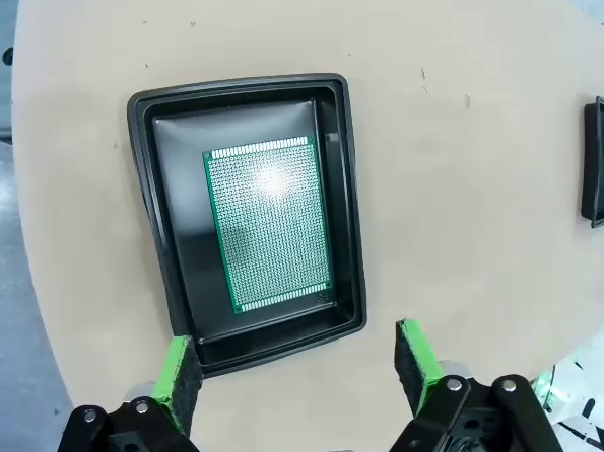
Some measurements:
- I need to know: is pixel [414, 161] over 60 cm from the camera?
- Nope
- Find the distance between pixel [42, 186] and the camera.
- 19.4 cm
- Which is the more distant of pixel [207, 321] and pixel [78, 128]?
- Pixel [207, 321]
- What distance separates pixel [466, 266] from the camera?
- 34.5 cm
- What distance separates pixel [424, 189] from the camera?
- 30.4 cm
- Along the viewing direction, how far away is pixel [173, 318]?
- 22.2 cm
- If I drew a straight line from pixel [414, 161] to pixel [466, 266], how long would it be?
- 12.9 cm
